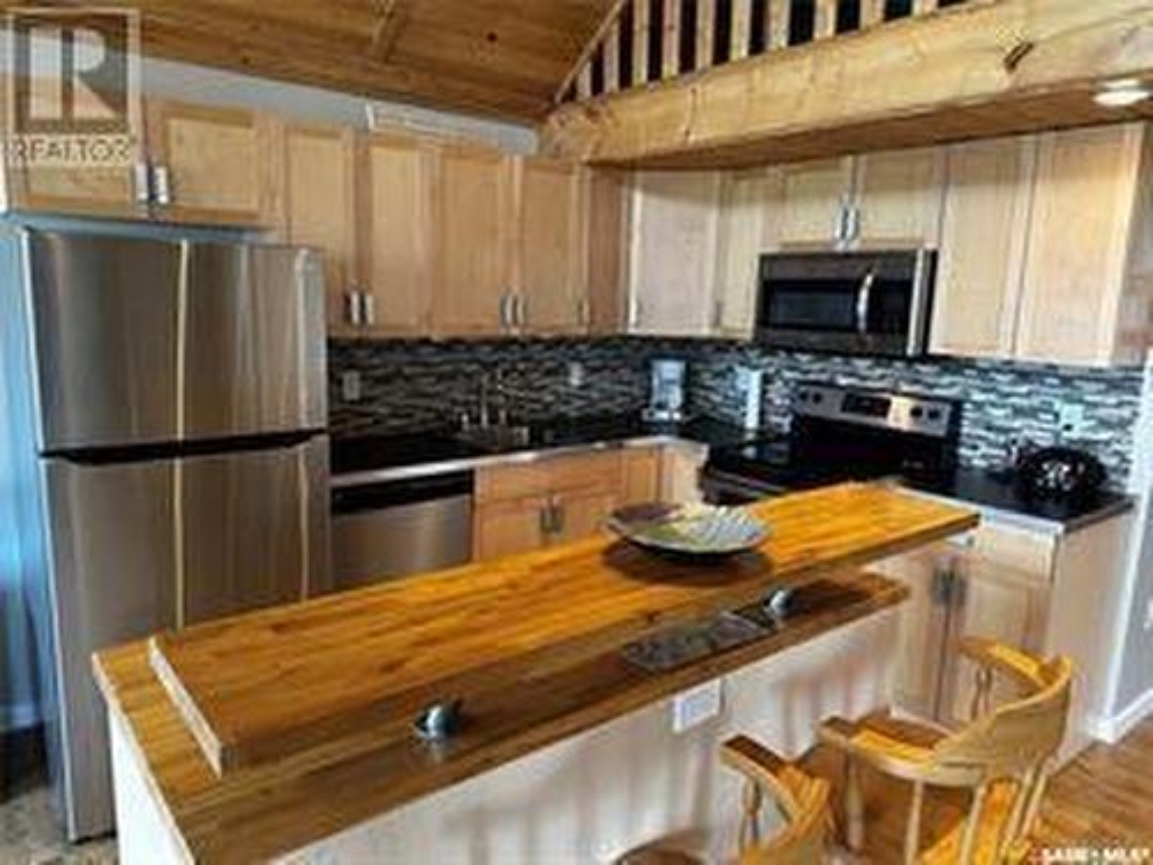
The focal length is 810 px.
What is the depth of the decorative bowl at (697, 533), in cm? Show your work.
Endpoints: (611, 528), (767, 532)
True size ≈ 31.1 cm
Size in the image = √((767 - 611)² + (532 - 528)²) = 156 px
Depth = focal length × true size / size in the image = 810 × 31.1 / 156 = 161.5 cm
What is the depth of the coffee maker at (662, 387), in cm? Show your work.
Endpoints: (668, 358), (663, 423)
True size ≈ 35.6 cm
Size in the image = √((668 - 663)² + (423 - 358)²) = 65 px
Depth = focal length × true size / size in the image = 810 × 35.6 / 65 = 443.6 cm
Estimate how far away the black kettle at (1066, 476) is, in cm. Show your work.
Endpoints: (1015, 471), (1106, 472)
True size ≈ 33.1 cm
Size in the image = √((1106 - 1015)² + (472 - 471)²) = 91 px
Depth = focal length × true size / size in the image = 810 × 33.1 / 91 = 294.6 cm
